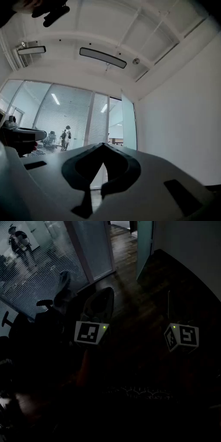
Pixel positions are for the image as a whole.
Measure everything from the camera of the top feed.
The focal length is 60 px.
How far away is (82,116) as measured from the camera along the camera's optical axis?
52.19 inches

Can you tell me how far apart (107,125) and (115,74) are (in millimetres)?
2005

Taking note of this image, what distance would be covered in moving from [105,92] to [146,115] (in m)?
1.399

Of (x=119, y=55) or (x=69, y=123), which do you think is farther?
(x=119, y=55)

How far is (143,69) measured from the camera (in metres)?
2.279

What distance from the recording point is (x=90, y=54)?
3.806 ft

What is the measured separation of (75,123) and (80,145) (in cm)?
45.7

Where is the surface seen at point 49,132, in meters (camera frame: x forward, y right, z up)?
(0.926, -1.164, -0.426)

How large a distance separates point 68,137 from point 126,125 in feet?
3.856

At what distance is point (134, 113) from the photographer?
2.013m

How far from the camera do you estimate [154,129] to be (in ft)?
4.915

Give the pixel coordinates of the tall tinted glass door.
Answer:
(128, 125)

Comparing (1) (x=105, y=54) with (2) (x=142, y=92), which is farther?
(2) (x=142, y=92)

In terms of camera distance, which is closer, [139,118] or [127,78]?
[139,118]

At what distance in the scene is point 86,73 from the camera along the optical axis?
1.848 meters

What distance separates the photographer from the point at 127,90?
7.435 ft

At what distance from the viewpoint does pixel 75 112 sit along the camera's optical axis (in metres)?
1.293

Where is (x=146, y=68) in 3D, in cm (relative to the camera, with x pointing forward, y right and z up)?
(216.6, 146.8, 166.1)

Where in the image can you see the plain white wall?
(183,112)
